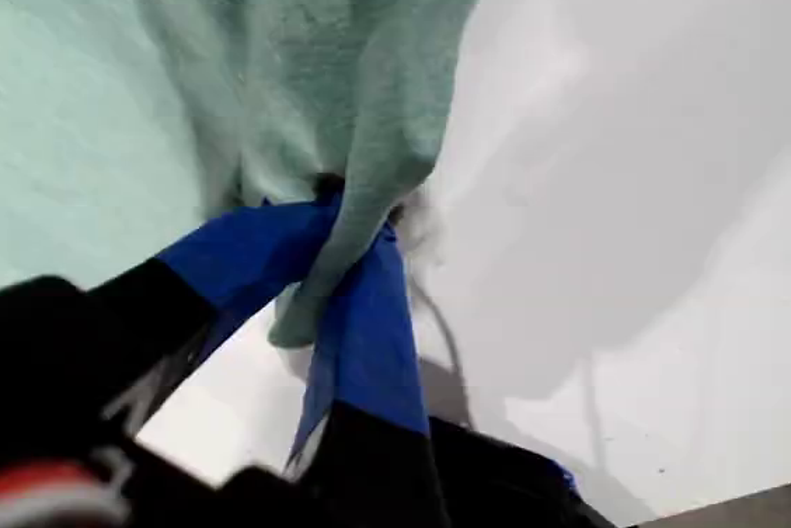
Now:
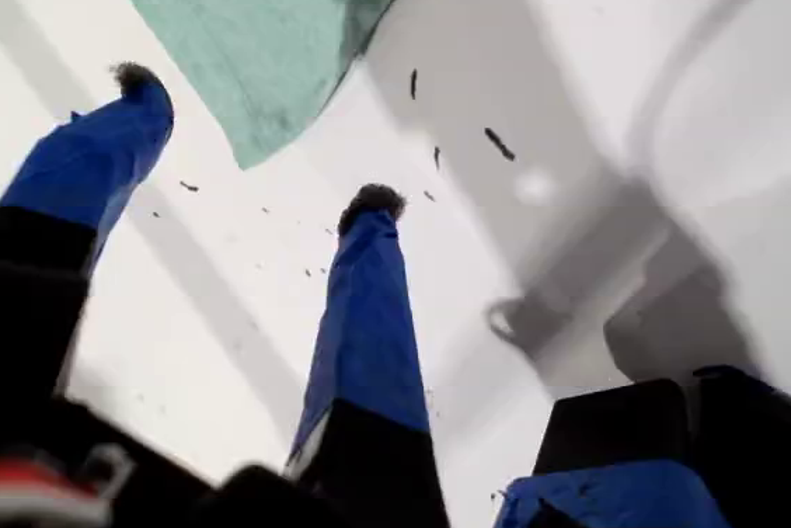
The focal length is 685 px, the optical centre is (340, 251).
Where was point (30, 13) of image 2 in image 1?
out of view
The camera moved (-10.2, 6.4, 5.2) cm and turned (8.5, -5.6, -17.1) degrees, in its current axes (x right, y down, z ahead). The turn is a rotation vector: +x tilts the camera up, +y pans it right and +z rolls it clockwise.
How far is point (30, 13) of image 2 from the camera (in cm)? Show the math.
Same point in image 1: out of view, so can't triangulate
Estimated depth ≈ 33.9 cm
